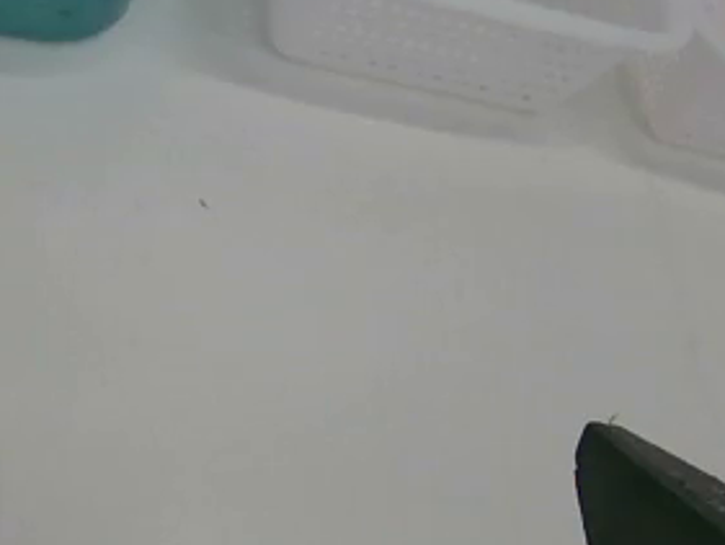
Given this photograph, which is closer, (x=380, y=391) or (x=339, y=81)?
(x=380, y=391)

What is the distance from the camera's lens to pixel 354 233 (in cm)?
56.2

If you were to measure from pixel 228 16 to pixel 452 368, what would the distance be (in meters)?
0.259

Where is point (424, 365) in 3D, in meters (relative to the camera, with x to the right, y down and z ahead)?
(0.031, 0.049, 0.528)

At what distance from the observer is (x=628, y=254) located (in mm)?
633

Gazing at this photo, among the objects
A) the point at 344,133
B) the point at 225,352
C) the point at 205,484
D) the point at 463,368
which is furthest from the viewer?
the point at 344,133

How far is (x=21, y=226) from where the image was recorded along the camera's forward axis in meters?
0.487

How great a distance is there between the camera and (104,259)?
1.621 ft

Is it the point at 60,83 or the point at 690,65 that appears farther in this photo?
the point at 690,65

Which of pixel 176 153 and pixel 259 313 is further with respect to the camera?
pixel 176 153

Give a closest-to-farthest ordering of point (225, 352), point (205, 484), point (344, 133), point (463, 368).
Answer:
point (205, 484) → point (225, 352) → point (463, 368) → point (344, 133)

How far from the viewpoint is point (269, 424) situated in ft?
1.560

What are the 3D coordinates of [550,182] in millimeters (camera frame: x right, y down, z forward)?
(116, -56, 644)

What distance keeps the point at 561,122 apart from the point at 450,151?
0.316 feet

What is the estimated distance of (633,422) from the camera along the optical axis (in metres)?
0.559

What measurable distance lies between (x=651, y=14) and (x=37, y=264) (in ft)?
1.288

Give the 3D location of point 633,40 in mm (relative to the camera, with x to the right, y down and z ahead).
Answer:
(149, -128, 580)

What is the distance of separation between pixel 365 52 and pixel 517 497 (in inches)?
10.54

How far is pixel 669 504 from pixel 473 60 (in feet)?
1.657

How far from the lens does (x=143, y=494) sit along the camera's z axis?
43.4 centimetres

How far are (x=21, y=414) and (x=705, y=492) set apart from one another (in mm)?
374

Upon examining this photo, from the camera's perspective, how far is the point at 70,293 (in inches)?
18.74

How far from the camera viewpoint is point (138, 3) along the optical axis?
0.604 meters
